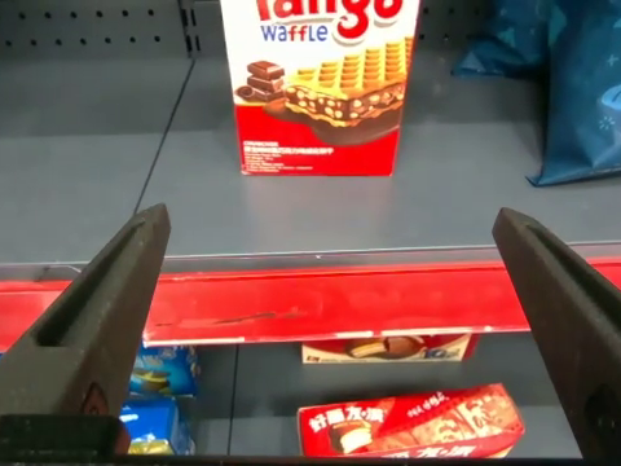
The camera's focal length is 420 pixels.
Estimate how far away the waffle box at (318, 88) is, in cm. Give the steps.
Real span ≈ 9.6 cm
Opposite edges: (233, 88), (405, 88)
Span in pixels = 405 − 233 = 172 px
Depth = focal length × real span / span in pixels = 420 × 9.6 / 172 = 23.4 cm
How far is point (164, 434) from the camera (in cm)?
45.2
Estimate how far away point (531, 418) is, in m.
0.596
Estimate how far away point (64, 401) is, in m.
0.064
